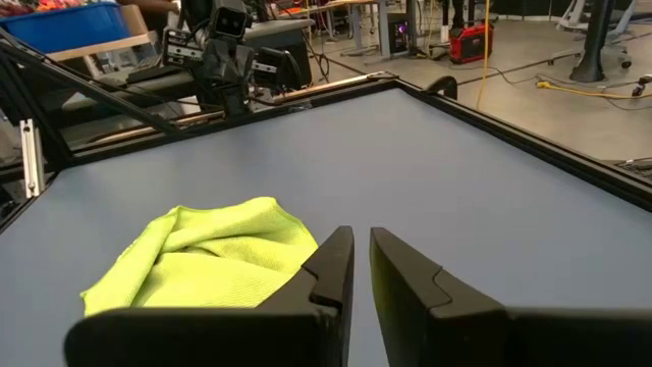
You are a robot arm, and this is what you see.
Q: Which side would I find the small lime-green towel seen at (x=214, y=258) on relative to my fingers, left or right? Tell me briefly.
A: Left, no doubt.
Q: how far is the small lime-green towel off the gripper line vertically in the hand cam
Tell me briefly.
A: It's 11.5 cm down.
Q: How far is the small lime-green towel from me, looking through this camera? Tell me briefly.
A: The camera is 30.6 cm from the small lime-green towel.
